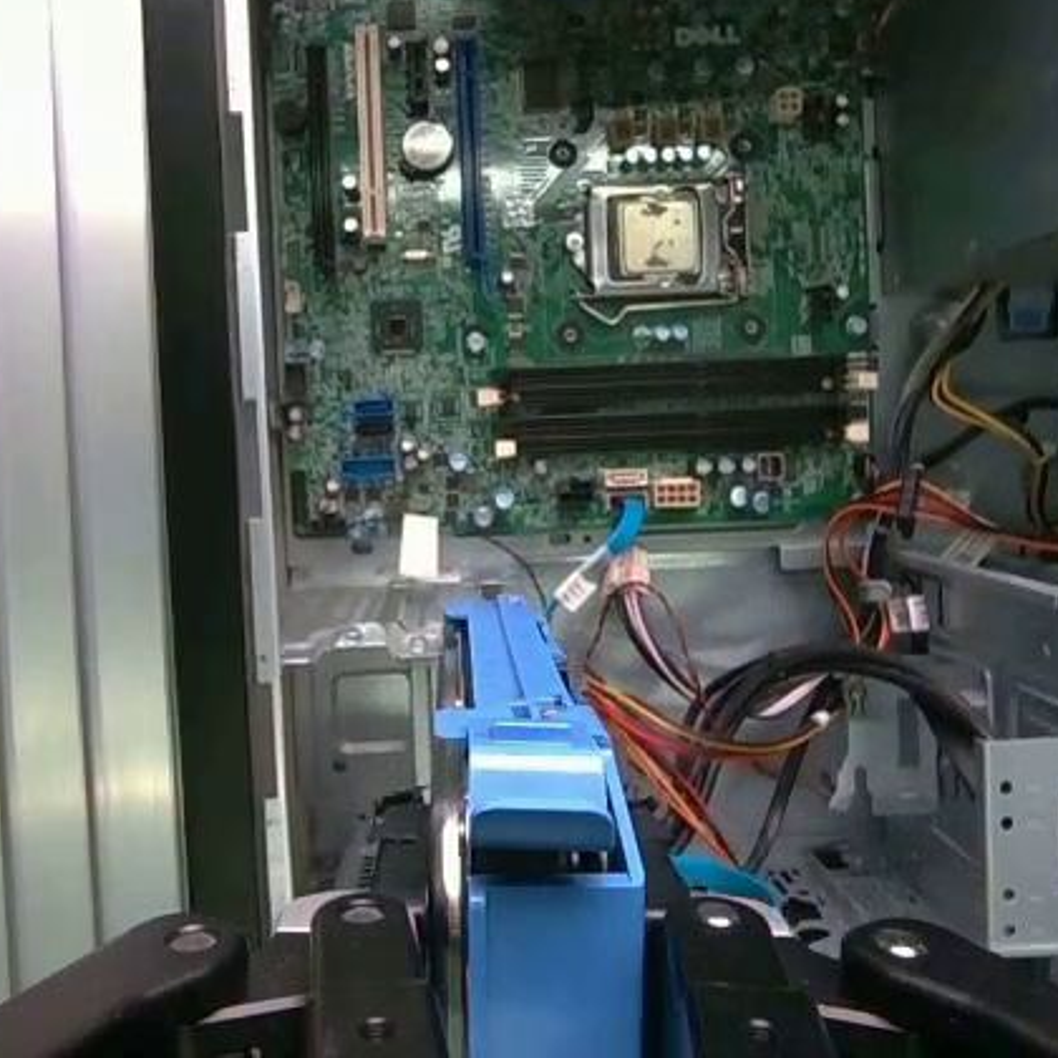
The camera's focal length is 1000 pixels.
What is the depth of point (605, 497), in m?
0.414
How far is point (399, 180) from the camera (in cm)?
41.4
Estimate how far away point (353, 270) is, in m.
0.415
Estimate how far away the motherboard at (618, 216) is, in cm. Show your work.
Physical size ≈ 24.8 cm
Edges: (272, 230), (866, 207)
Size in pixels = √((866 − 272)² + (230 − 207)²) = 594 px
Depth = focal length × physical size / size in pixels = 1000 × 24.8 / 594 = 41.8 cm
